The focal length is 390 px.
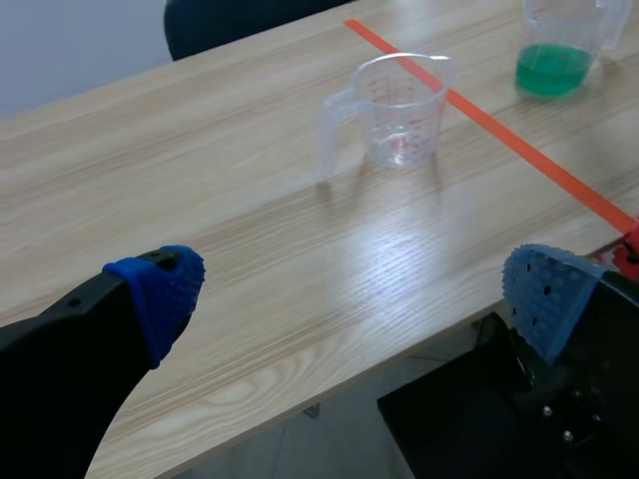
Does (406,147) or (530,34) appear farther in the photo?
(530,34)

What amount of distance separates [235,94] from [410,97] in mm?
260

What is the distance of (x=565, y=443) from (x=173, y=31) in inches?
31.66

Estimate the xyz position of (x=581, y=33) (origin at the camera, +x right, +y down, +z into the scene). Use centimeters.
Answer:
(26.7, -22.1, 40.1)

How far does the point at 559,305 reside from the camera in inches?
3.53

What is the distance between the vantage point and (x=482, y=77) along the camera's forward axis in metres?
0.495

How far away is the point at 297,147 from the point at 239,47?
29.6 cm

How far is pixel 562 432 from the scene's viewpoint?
461 mm

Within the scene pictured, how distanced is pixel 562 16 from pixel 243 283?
18.32 inches

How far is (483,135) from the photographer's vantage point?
0.428 m

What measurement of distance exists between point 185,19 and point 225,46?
0.246 ft

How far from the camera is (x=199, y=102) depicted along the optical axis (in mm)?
546

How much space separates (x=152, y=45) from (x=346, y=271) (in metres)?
0.865

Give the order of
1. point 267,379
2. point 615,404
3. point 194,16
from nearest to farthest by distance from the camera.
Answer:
point 615,404 < point 267,379 < point 194,16

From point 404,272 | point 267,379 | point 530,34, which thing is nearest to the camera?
point 267,379

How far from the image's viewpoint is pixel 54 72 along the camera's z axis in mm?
728

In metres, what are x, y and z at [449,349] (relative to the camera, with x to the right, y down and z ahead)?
(0.332, 0.269, 1.025)

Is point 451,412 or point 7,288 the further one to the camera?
point 451,412

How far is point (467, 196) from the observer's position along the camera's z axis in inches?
14.86

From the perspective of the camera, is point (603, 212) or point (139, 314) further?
point (603, 212)

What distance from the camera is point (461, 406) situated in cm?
49.8

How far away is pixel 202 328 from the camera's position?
1.066ft

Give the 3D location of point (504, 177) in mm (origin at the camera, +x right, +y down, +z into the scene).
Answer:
(179, -70, 386)
